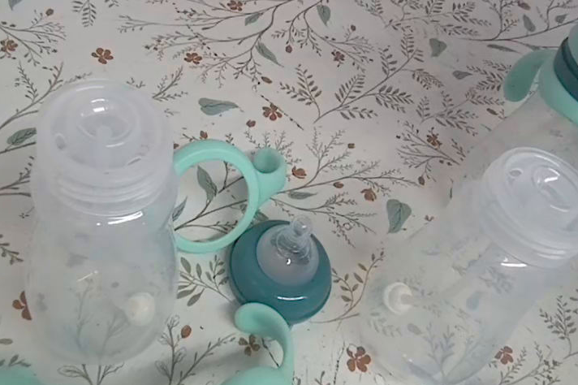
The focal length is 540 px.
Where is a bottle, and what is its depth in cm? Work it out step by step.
Position in the image: (455, 289)
Endpoints: (384, 366), (572, 167)
Size in the image = sqrt((572 - 384)**2 + (366 - 167)**2) = 274 px
Physical size ~ 13.9 cm
Depth = focal length * physical size / size in the image = 540 * 13.9 / 274 = 27.4 cm
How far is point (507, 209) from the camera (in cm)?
23.4
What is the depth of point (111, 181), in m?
0.195
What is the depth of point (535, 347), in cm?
36.2
